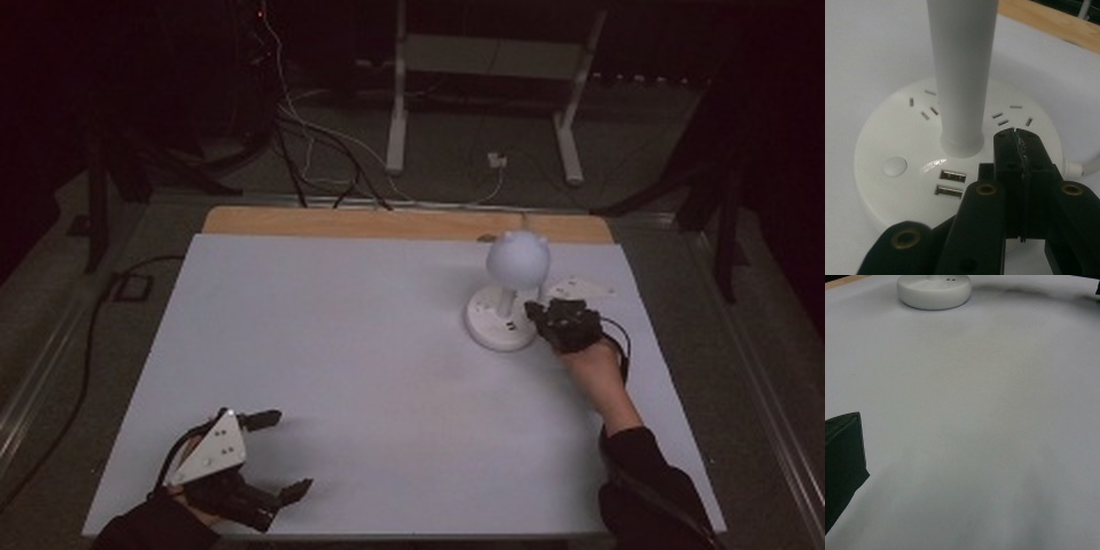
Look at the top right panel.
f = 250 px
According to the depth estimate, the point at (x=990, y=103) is 0.158 m from the camera.
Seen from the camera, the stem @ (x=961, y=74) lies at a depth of 0.093 m.
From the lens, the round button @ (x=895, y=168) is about 0.131 m away.
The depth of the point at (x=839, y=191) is 0.155 m.
